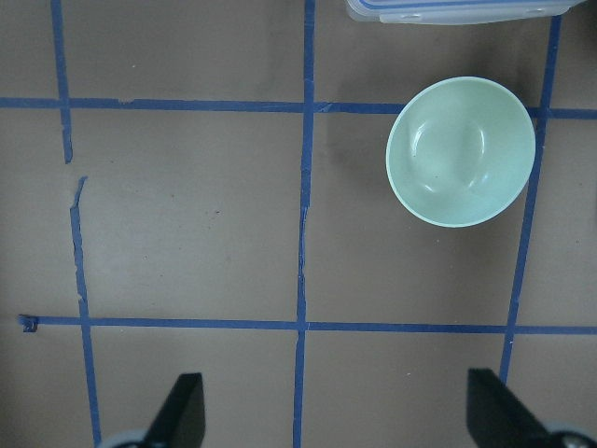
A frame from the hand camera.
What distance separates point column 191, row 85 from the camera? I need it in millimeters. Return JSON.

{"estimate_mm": 430}

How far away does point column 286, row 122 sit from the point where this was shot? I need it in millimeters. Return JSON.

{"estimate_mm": 438}

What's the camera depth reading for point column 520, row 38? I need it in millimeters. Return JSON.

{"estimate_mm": 419}

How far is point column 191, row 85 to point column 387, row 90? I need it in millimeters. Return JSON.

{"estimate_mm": 194}

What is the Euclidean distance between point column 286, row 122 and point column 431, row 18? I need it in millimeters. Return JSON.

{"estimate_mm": 162}

